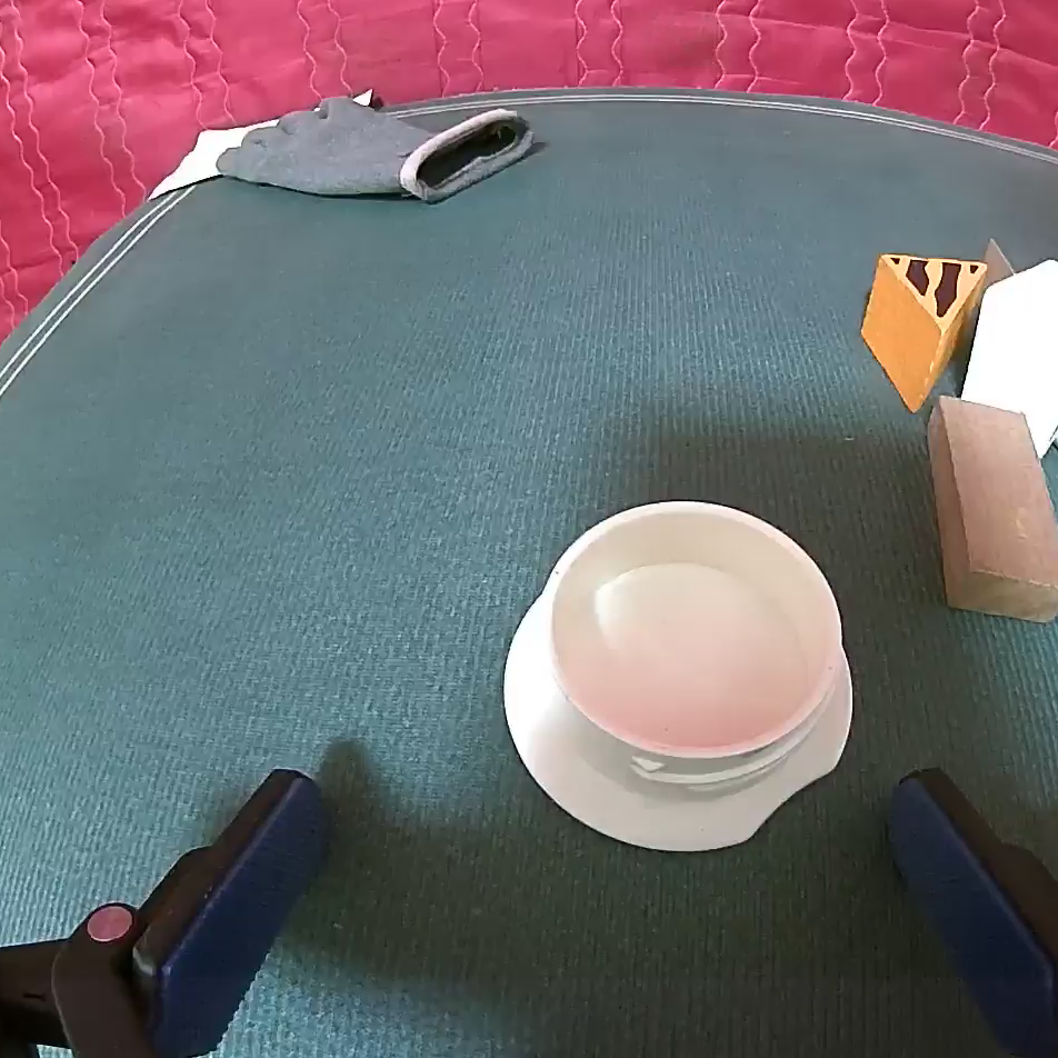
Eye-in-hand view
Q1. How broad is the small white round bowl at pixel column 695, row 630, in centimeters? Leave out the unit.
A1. 4.5

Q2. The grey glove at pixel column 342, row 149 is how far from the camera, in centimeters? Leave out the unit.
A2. 28.3

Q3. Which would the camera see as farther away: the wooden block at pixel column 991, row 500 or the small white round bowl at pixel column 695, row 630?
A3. wooden block

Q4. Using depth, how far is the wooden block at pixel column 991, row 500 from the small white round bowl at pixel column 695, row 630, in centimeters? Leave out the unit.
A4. 8.3

